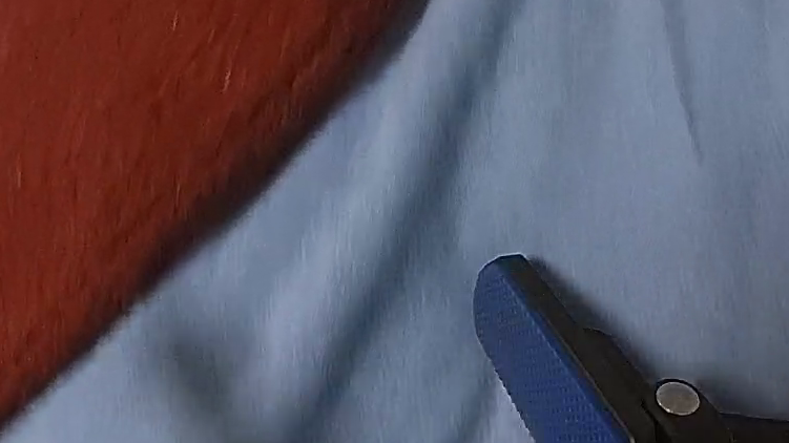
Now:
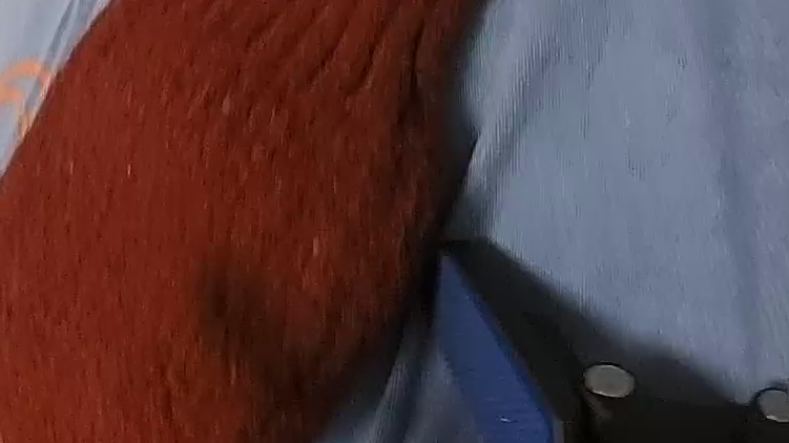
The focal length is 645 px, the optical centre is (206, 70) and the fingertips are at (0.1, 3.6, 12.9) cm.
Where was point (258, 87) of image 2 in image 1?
out of view
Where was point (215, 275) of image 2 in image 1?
out of view
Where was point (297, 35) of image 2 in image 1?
out of view
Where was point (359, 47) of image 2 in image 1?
out of view
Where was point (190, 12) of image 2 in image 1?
out of view
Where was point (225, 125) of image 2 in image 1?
out of view
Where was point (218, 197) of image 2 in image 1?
out of view
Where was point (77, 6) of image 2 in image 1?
out of view
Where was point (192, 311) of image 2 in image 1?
[194, 31]
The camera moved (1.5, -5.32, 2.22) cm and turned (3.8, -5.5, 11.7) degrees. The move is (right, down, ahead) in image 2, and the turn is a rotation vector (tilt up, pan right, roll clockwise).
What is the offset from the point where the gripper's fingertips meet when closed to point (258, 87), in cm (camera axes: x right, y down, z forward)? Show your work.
Same point in image 1: out of view, so can't triangulate
Depth by eye: about 15.3 cm
Right of the camera = (x - centre x) * depth / focal length = (258 - 206) * 15.3 / 645 = 1.2 cm
Down from the camera = (y - centre y) * depth / focal length = (87 - 70) * 15.3 / 645 = 0.4 cm
Offset = (right, down, depth) - fingertips = (1.2, 0.4, 15.3) - (0.1, 3.6, 12.9) = (1.1, -3.2, 2.4) cm
Between the fingers? no
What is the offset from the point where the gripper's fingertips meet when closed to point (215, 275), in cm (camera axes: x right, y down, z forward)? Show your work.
Same point in image 1: out of view, so can't triangulate
Depth by eye: about 14.1 cm
Right of the camera: about 0.2 cm
Down from the camera: about 4.7 cm
Offset = (right, down, depth) - fingertips = (0.2, 4.7, 14.1) - (0.1, 3.6, 12.9) = (0.1, 1.1, 1.2) cm
Between the fingers? maybe
